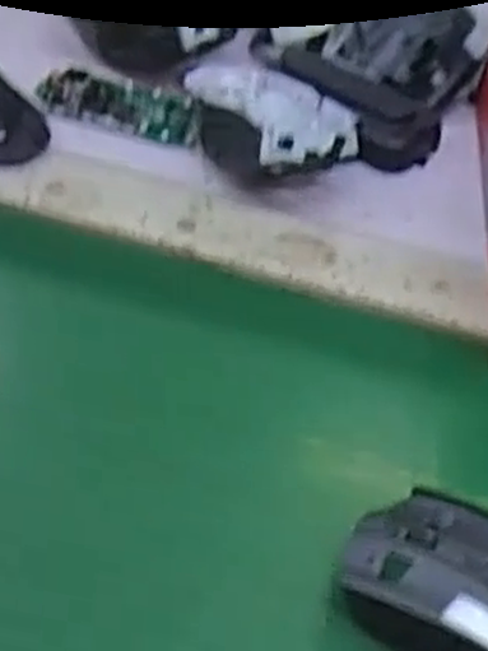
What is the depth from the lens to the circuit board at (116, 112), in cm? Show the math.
Edges: (35, 87), (198, 130)
Real size across the line of sight ~ 9.5 cm
Apparent size = sqrt((198 - 35)**2 + (130 - 87)**2) = 169 px
Focal length ~ 990 px
Distance from the camera = focal length * real size / apparent size = 990 * 9.5 / 169 = 55.7 cm
